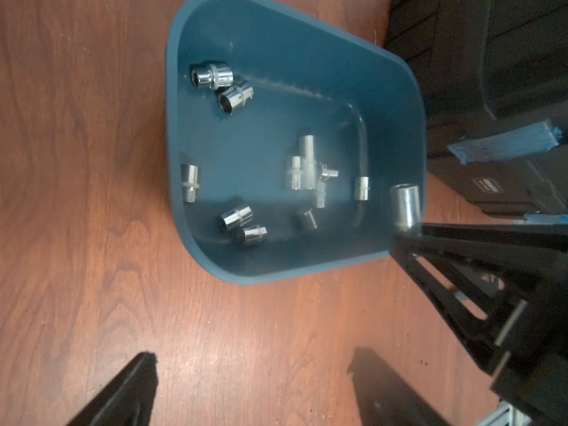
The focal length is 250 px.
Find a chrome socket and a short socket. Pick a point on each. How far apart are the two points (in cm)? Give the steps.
Chrome socket: pixel (211, 75), depth ~ 19.4 cm
Short socket: pixel (238, 94), depth ~ 20.7 cm
Difference across the image ~ 2.2 cm
Depth difference = 20.7 - 19.4 = 1.3 cm
Straight-line distance = sqrt(difference across the image**2 + depth difference**2) = sqrt(2.2**2 + 1.3**2) = 2.6 cm
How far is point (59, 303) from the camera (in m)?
0.163
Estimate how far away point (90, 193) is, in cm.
17.0
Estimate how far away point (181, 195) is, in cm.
13.4
